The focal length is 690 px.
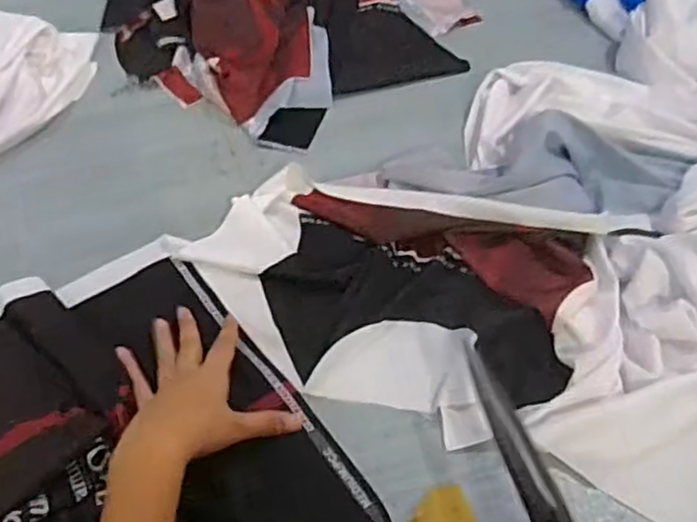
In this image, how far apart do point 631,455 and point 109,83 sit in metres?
0.632

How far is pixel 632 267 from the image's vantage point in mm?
601

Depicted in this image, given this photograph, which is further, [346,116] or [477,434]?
[346,116]

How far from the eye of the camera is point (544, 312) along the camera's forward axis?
0.545 m

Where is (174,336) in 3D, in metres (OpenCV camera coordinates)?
(-0.139, 0.061, 0.536)

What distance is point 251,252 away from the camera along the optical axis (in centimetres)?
60.6

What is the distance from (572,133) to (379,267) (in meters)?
0.235

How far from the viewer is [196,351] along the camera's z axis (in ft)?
1.712

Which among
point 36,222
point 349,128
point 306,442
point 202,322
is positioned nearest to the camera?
point 306,442

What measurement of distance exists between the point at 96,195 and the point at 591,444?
19.00 inches

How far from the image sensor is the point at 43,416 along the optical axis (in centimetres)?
48.8

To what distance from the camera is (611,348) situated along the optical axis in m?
0.541

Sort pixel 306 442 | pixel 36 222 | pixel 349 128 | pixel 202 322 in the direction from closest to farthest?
1. pixel 306 442
2. pixel 202 322
3. pixel 36 222
4. pixel 349 128

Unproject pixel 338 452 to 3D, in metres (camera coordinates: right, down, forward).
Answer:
(-0.008, 0.141, 0.498)

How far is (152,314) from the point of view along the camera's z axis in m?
0.562

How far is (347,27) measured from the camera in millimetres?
807

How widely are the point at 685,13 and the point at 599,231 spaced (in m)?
0.330

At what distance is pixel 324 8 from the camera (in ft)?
2.671

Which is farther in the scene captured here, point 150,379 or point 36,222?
point 36,222

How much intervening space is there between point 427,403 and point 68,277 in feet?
1.047

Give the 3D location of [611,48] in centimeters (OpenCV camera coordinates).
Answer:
(30.1, -24.3, 83.2)

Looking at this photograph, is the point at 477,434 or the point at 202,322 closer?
the point at 477,434

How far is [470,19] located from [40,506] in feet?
2.346
